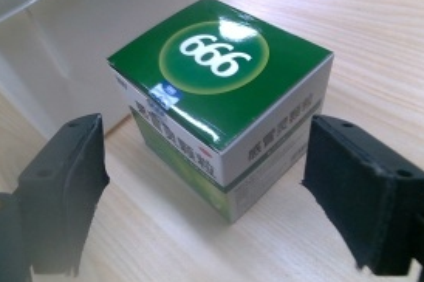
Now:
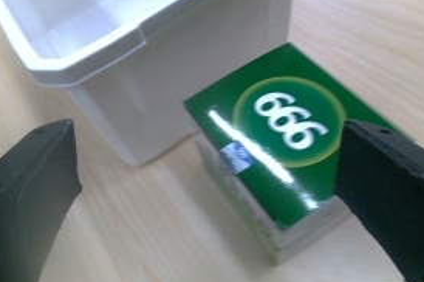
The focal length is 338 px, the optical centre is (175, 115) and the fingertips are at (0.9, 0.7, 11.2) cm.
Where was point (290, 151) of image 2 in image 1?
[218, 79]
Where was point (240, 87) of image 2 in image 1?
[163, 37]
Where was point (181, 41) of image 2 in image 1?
out of view
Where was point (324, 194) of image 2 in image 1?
[257, 111]
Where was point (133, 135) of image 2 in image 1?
[60, 109]
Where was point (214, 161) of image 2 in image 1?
[147, 117]
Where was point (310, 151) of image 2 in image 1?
[237, 76]
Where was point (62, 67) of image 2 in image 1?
out of view
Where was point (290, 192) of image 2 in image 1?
[223, 113]
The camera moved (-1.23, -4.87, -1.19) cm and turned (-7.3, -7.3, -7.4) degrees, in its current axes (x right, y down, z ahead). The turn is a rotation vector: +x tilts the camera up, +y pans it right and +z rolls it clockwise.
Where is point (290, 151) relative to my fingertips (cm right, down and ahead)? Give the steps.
Same point in image 1: (218, 79)
Lens distortion: small
Without the rotation = (218, 79) rotated by (7.3, 7.3, 7.4) degrees = (271, 42)
Parallax in y = 42 - 151 = -109 px
Pixels from centre = 42 - 115 = -73 px
Depth = (focal length * move down - pixels from centre * move ahead) / parallax = (338 * (-4.87) - (-73) * (-1.19)) / (-109) = (-1646.06 - 86.87) / (-109) = -1732.93 / (-109) = 15.9 cm
Right of the camera = (x - centre x) * depth / focal length = (290 - 175) * 15.9 / 338 = 5.4 cm
Down from the camera = (y - centre y) * depth / focal length = (151 - 115) * 15.9 / 338 = 1.7 cm
From the fingertips = (right, down, depth) - fingertips = (5.4, 1.7, 15.9) - (0.9, 0.7, 11.2) = (4.5, 1.0, 4.7) cm
Between the fingers? no
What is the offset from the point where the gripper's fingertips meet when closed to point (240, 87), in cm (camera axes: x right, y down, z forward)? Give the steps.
Same point in image 1: (163, 37)
Lens distortion: small
Without the rotation = (163, 37) rotated by (7.3, 7.3, 7.4) degrees = (220, -9)
Parallax in y = -9 - 87 = -96 px
Pixels from centre = -9 - 115 = -124 px
Depth = (focal length * move down - pixels from centre * move ahead) / parallax = (338 * (-4.87) - (-124) * (-1.19)) / (-96) = (-1646.06 - 147.56) / (-96) = -1793.62 / (-96) = 18.7 cm
Right of the camera = (x - centre x) * depth / focal length = (240 - 175) * 18.7 / 338 = 3.6 cm
Down from the camera = (y - centre y) * depth / focal length = (87 - 115) * 18.7 / 338 = -1.5 cm
From the fingertips = (right, down, depth) - fingertips = (3.6, -1.5, 18.7) - (0.9, 0.7, 11.2) = (2.7, -2.2, 7.5) cm
Between the fingers? no
